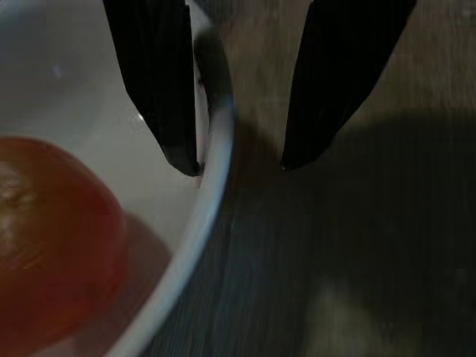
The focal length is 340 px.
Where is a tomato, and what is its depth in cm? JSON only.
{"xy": [18, 253], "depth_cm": 7.6}
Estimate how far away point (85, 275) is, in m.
0.089
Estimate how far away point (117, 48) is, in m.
0.069
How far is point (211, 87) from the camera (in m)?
0.085
